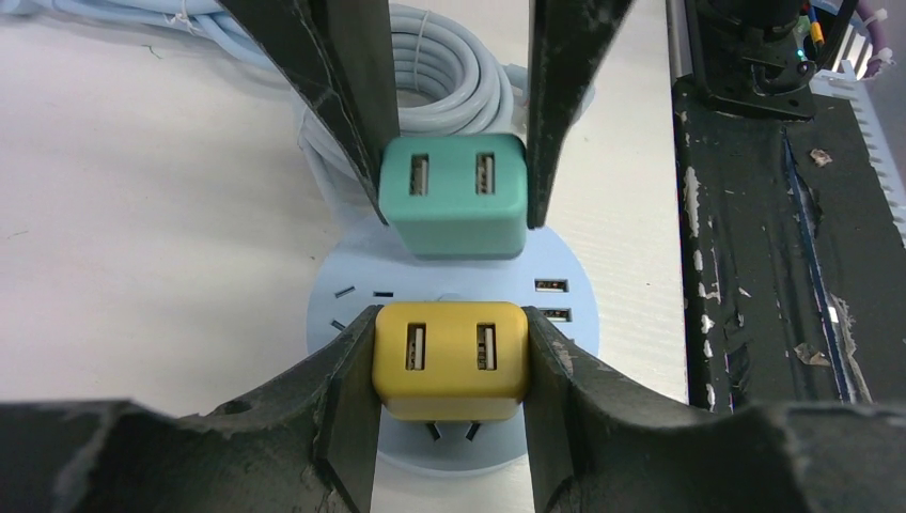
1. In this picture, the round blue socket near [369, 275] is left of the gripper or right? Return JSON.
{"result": "left"}
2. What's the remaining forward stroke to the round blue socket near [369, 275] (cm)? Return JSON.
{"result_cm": 2}
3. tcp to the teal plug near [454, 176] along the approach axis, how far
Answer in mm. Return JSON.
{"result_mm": 15}
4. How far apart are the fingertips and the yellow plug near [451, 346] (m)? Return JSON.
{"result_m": 0.03}
